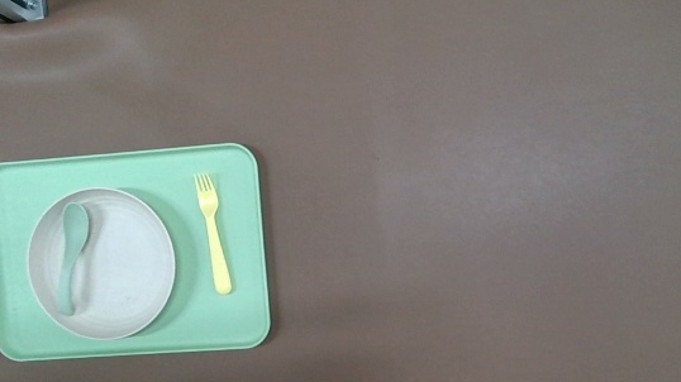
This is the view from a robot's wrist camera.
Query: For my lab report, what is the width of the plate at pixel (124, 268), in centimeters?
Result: 19.7
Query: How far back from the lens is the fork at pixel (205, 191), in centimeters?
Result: 63.5
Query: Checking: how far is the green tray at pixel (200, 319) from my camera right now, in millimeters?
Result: 644
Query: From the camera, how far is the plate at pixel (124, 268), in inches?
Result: 25.4
